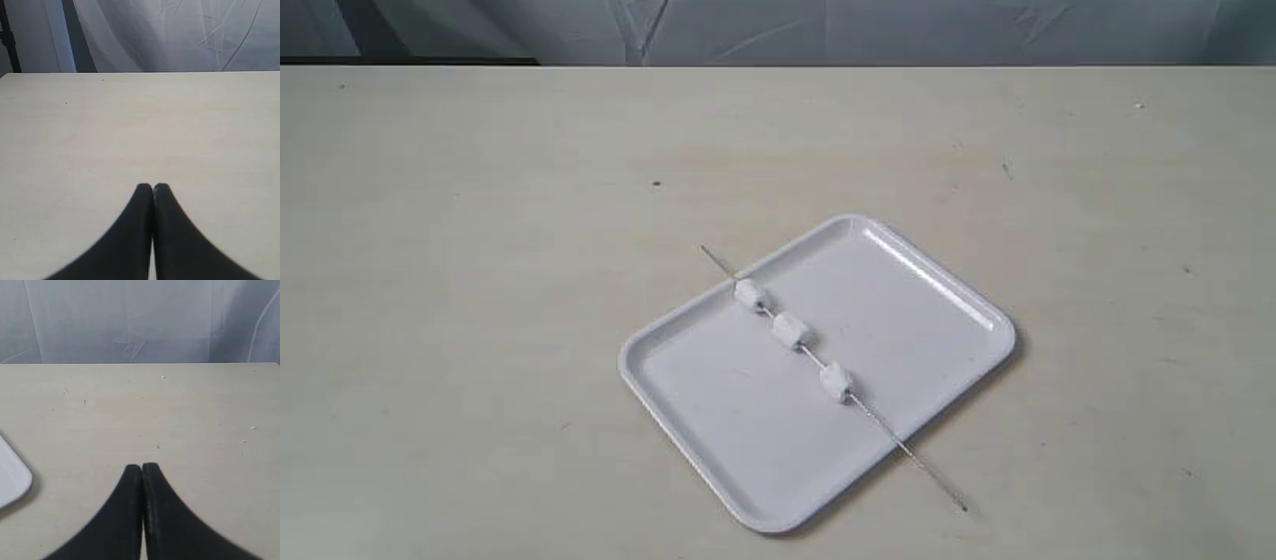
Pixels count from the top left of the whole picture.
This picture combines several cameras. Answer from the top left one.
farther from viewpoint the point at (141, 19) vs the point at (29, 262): the point at (141, 19)
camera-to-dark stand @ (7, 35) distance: 77.2cm
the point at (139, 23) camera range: 77.7cm
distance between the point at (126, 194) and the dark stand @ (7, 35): 63.3cm
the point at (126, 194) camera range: 36.0cm
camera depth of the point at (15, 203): 36.3cm
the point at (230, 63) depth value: 76.7cm
